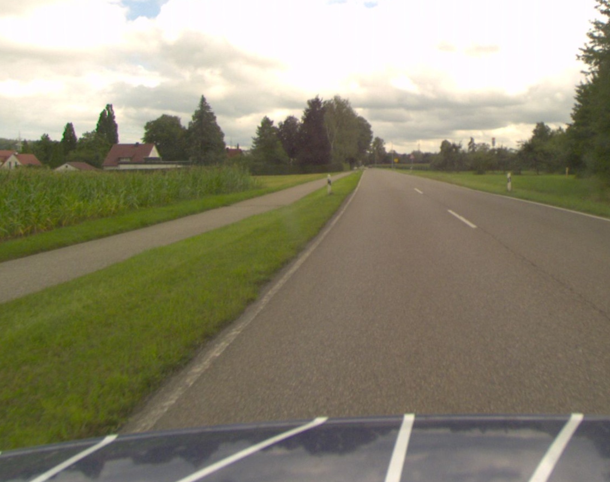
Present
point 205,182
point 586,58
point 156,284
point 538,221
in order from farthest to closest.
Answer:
1. point 205,182
2. point 586,58
3. point 538,221
4. point 156,284

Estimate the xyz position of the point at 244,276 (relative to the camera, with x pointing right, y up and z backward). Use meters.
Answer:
(-0.78, -0.47, -7.78)

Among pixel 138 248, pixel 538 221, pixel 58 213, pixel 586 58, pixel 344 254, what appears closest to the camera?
pixel 344 254

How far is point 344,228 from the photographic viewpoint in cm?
1261

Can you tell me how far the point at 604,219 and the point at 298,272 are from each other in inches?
323

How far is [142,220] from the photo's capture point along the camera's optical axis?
16889 mm

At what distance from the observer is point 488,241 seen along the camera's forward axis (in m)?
9.40

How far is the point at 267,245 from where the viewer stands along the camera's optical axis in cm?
1088

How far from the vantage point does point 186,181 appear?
28.0 m

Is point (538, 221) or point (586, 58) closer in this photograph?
point (538, 221)

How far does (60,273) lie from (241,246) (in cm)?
319

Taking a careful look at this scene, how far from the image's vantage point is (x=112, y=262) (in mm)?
11074

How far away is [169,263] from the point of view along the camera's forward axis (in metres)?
10.2

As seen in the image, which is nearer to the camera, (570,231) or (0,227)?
(570,231)

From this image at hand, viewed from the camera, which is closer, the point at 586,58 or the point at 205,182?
the point at 586,58

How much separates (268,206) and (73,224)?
8469mm

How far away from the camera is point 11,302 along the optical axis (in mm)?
8331

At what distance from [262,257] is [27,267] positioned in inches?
193

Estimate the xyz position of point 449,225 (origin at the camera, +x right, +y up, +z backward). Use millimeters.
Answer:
(3653, 373, -12004)

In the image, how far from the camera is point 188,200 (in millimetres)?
24337

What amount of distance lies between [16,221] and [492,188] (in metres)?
21.0

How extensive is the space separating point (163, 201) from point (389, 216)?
34.0 feet

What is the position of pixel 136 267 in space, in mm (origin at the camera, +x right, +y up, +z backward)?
(-2822, -387, -9863)
